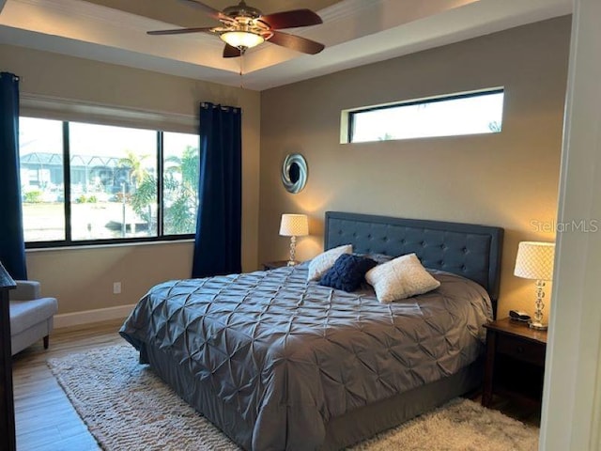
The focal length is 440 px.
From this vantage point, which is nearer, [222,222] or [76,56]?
[76,56]

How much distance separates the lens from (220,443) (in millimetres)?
2574

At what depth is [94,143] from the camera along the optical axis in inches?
186

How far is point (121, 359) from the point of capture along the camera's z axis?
147 inches

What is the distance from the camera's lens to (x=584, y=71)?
1.75ft

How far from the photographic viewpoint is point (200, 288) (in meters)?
3.36

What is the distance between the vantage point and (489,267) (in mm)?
3432

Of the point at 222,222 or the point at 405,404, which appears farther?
the point at 222,222

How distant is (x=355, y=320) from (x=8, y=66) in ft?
12.6

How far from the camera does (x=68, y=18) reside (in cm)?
376

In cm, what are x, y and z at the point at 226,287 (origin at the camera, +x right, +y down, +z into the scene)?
(-57, 48, 344)

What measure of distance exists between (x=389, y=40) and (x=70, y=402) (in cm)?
363

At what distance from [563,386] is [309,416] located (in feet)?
5.83

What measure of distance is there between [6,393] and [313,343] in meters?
1.42

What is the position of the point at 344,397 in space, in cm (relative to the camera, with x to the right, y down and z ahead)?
(23, 91, 235)

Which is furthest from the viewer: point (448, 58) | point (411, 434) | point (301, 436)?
point (448, 58)

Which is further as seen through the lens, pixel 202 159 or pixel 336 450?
pixel 202 159

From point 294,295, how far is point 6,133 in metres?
2.99

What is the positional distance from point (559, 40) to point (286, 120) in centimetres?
307

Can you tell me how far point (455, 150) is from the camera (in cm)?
373

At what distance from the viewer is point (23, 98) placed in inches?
162

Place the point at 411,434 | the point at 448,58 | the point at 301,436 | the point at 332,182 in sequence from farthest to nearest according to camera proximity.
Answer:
the point at 332,182
the point at 448,58
the point at 411,434
the point at 301,436

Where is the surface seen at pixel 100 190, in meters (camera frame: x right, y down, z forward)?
(-2.17, -0.38, 4.82)
